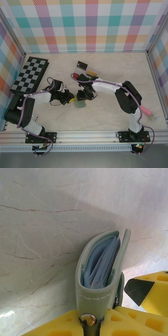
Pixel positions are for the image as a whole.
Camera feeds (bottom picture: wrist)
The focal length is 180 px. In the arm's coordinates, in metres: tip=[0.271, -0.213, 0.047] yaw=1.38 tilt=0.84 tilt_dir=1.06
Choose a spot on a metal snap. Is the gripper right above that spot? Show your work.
Metal snap: pixel (90, 319)
Going straight down, the gripper lands at: (54, 288)
Gap right in the picture ≈ -0.006 m (measured parallel to the ground, though from here the point appears right of the landing spot)
Gap up in the picture ≈ 0.017 m (measured parallel to the ground, though from here the point appears below the landing spot)
Picture right, in the arm's axes = (cos(yaw), sin(yaw)) = (cos(1.38), sin(1.38)) = (0.190, 0.982)
Picture up, in the arm's axes = (-sin(yaw), cos(yaw)) = (-0.982, 0.190)
Move = gap right × picture right + gap up × picture up = -0.006 × (0.190, 0.982) + 0.017 × (-0.982, 0.190) = (-0.018, -0.003) m
Goal = tip + move = (0.271, -0.213) + (-0.018, -0.003) = (0.253, -0.216) m
Length of the move = √((-0.018)² + (-0.003)²) = 0.018 m
Lined up (within 0.02 m)? 0.018 < 0.02, so yes
